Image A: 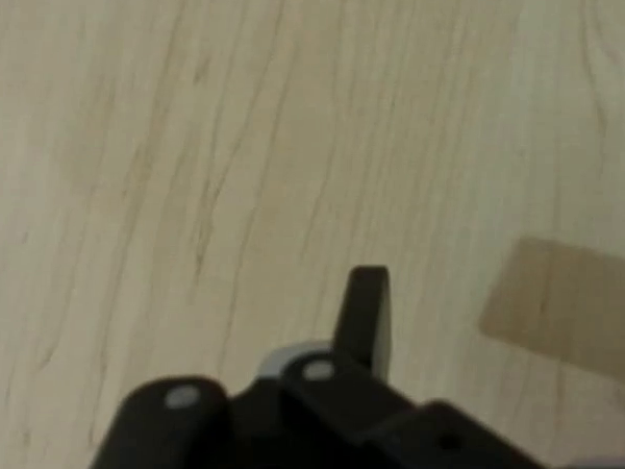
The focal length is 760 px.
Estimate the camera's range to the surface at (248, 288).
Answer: 8.4 inches
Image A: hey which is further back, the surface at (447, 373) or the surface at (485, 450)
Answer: the surface at (447, 373)
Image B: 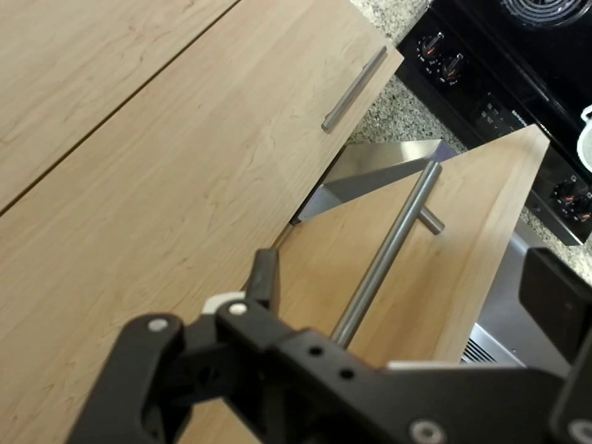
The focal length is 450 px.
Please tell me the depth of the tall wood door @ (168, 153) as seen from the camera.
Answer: 22.4 inches
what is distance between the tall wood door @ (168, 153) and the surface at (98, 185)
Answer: 3.5 inches
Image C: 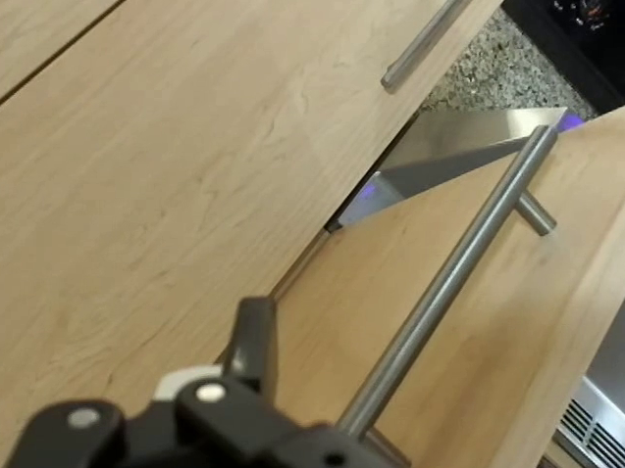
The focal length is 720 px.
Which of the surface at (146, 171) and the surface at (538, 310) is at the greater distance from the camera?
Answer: the surface at (146, 171)
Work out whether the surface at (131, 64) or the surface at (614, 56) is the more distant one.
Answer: the surface at (614, 56)
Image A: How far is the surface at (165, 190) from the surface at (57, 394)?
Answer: 2.9 inches
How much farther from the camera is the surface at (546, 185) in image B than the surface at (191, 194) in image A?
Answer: 38.4 inches
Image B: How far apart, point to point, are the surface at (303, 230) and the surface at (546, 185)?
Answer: 36.6 inches
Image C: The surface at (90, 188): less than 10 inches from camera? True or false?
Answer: false
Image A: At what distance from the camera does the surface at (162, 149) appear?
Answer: 9.4 inches
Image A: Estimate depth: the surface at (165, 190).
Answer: 9.3 inches
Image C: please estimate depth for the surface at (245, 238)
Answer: 23.8 inches
